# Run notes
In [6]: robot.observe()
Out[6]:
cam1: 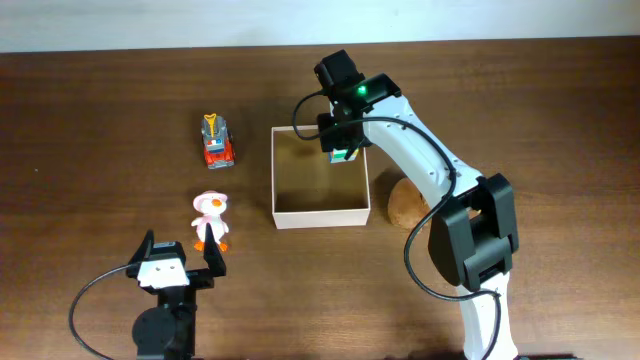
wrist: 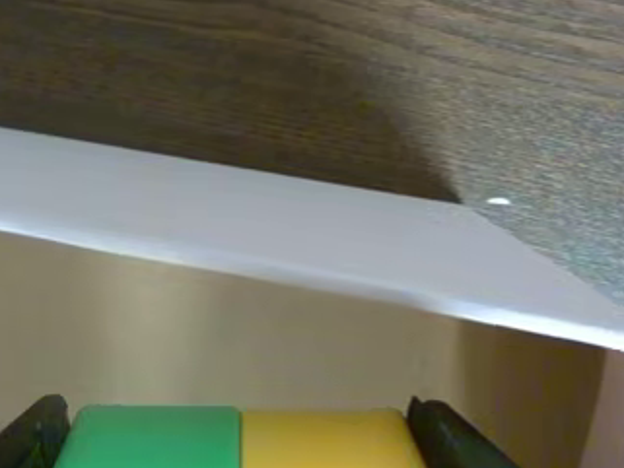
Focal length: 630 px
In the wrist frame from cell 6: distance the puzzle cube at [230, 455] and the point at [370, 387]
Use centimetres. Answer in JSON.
{"value_cm": 11.9}
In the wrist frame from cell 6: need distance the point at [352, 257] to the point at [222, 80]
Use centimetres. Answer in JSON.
{"value_cm": 9.6}
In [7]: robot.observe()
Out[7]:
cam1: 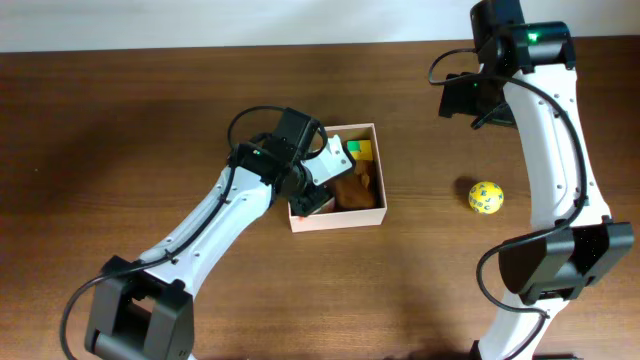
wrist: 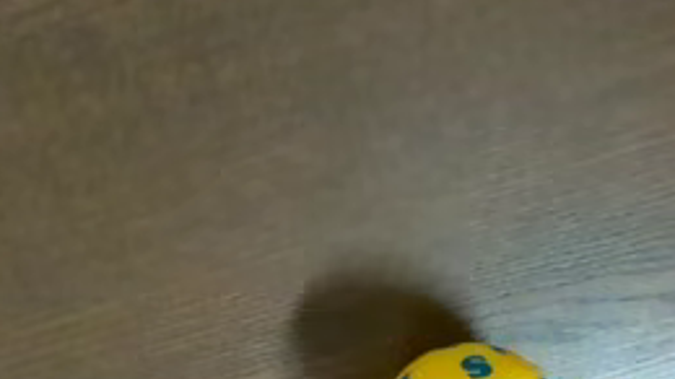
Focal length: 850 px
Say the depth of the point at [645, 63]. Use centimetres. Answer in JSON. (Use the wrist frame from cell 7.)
{"value_cm": 32.6}
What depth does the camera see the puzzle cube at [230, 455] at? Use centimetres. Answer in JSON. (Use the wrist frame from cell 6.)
{"value_cm": 7.8}
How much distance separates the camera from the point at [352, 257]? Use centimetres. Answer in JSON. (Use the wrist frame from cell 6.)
{"value_cm": 9.4}
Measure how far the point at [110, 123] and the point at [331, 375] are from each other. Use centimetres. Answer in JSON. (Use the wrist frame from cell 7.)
{"value_cm": 12.4}
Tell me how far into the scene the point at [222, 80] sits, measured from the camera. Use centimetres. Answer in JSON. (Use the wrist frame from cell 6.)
{"value_cm": 17.3}
